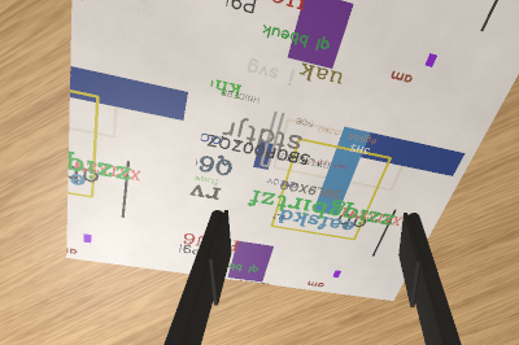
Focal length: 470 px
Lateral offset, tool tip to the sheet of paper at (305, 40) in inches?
Estimate: 0.2 inches left.
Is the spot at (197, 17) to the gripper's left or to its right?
That's left.
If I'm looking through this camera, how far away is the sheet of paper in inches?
Close to 8.6 inches.
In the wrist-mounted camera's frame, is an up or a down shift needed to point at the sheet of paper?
Up, in its own frame.
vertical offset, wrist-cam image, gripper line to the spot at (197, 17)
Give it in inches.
Nudge it 1.7 inches up.
